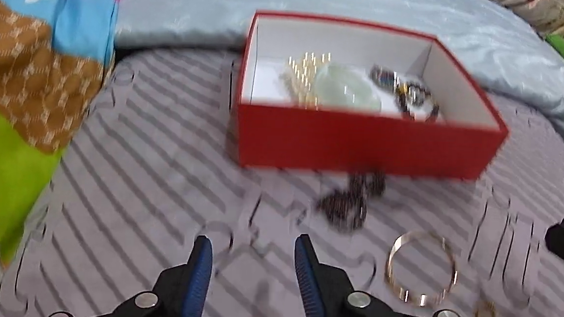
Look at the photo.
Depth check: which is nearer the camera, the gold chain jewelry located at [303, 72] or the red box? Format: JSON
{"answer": "red box"}

